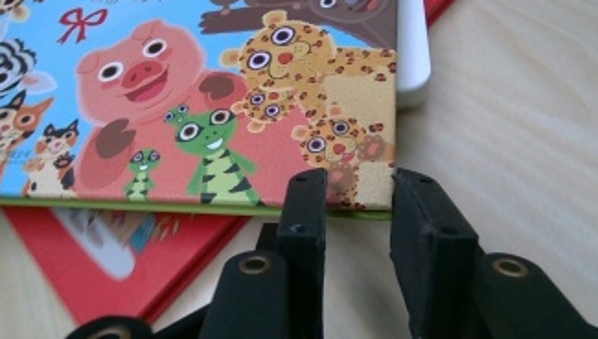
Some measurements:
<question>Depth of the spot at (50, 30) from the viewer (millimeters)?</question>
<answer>173 mm</answer>
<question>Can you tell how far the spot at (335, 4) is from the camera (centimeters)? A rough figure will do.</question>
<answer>14 cm</answer>
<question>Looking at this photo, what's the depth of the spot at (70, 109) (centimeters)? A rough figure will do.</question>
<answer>14 cm</answer>
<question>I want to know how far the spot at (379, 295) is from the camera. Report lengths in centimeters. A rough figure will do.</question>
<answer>12 cm</answer>
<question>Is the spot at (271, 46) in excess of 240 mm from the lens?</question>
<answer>Nope</answer>
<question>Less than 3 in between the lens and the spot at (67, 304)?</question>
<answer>Nope</answer>
